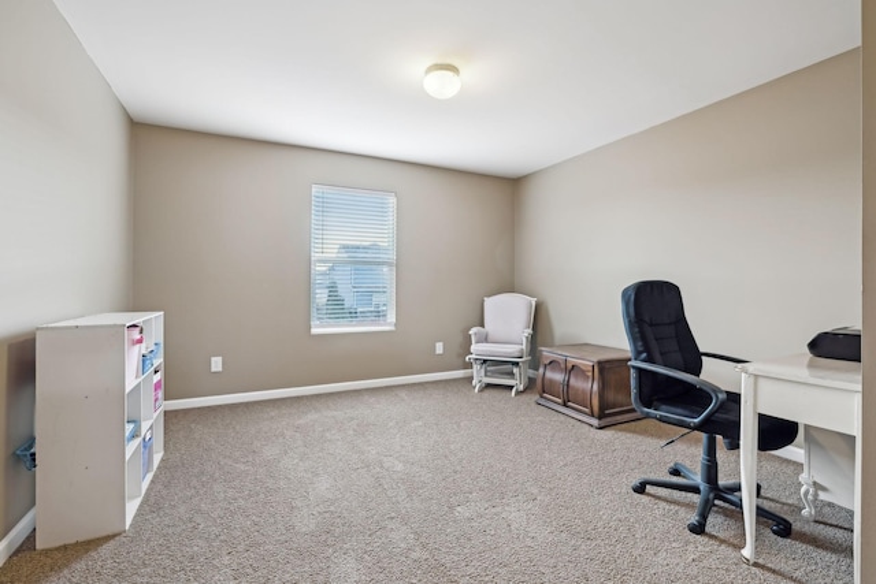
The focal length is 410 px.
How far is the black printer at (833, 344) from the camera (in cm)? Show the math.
Edge pixels: (807, 344), (861, 348)
Physical size ≈ 23.2 cm
Size in the image = √((861 - 807)² + (348 - 344)²) = 54 px
Depth = focal length · physical size / size in the image = 410 · 23.2 / 54 = 176.1 cm
